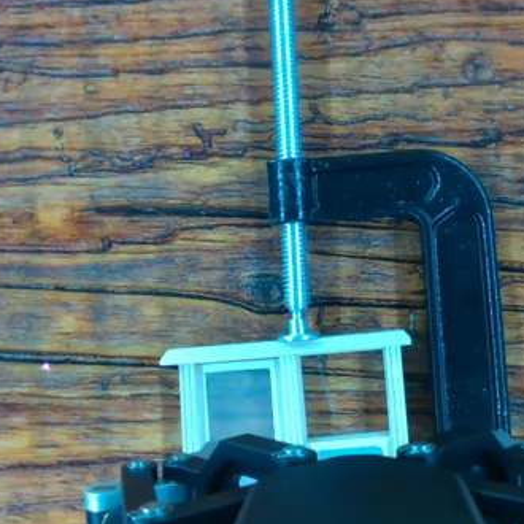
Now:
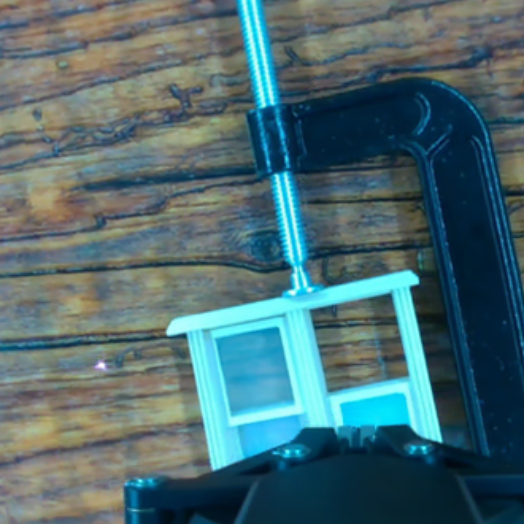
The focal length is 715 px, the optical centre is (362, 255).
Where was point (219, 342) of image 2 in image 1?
[209, 377]
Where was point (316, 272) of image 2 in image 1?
[311, 319]
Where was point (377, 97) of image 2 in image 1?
[392, 164]
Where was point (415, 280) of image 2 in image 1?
[407, 340]
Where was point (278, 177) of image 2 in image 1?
[289, 226]
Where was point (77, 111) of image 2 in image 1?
[98, 136]
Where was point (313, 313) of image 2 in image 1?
[303, 359]
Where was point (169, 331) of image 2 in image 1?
[162, 361]
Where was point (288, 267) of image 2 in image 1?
[286, 312]
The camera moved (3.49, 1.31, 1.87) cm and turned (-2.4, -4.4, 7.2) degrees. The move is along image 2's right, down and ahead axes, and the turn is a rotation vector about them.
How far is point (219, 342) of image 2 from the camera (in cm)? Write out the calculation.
Same point in image 1: (209, 377)
Lens distortion: small
Without the rotation = (209, 377) rotated by (2.4, 4.4, -7.2) degrees = (281, 360)
Shift in x = 281 - 219 = 62 px
Pixels from centre = 281 - 362 = -81 px
Depth = (focal length * move right - pixels from centre * move ahead) / shift = (715 * 3.49 - (-81) * 1.87) / 62 = (2495.35 - (-151.47)) / 62 = 2646.82 / 62 = 42.7 cm
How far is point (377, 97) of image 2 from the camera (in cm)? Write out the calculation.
Same point in image 1: (392, 164)
Lens distortion: small
Without the rotation = (392, 164) rotated by (2.4, 4.4, -7.2) degrees = (434, 126)
Shift in x = 434 - 377 = 57 px
Pixels from centre = 434 - 362 = 72 px
Depth = (focal length * move right - pixels from centre * move ahead) / shift = (715 * 3.49 - 72 * 1.87) / 57 = (2495.35 - 134.64) / 57 = 2360.71 / 57 = 41.4 cm
